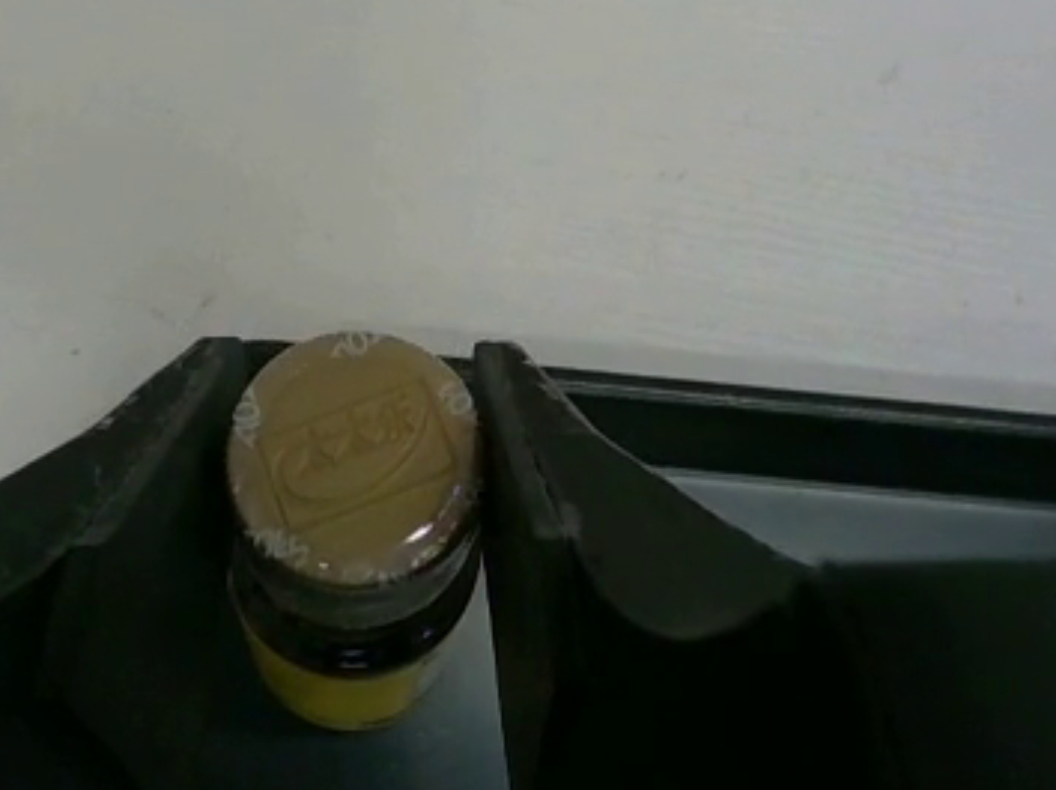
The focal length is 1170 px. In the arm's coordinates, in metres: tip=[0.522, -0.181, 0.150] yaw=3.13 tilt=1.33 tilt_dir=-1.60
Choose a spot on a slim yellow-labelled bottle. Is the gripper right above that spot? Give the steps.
Slim yellow-labelled bottle: at (350, 553)
Where the gripper would land: (355, 369)
Offset right in the image ≈ -0.002 m
Offset up in the image ≈ -0.028 m
Image right, in the arm's axes = (cos(yaw), sin(yaw)) = (cos(3.13), sin(3.13)) = (-1.000, 0.012)
Image up, in the arm's axes = (-sin(yaw), cos(yaw)) = (-0.012, -1.000)
Move = offset right * image right + offset up * image up = -0.002 * (-1.000, 0.012) + (-0.028) * (-0.012, -1.000) = (0.002, 0.028) m
Goal = tip + move = (0.522, -0.181) + (0.002, 0.028) = (0.524, -0.153) m
Length of the move = sqrt(0.002^2 + 0.028^2) = 0.028 m
Lined up (within 0.02 m)? 0.028 >= 0.02, so no
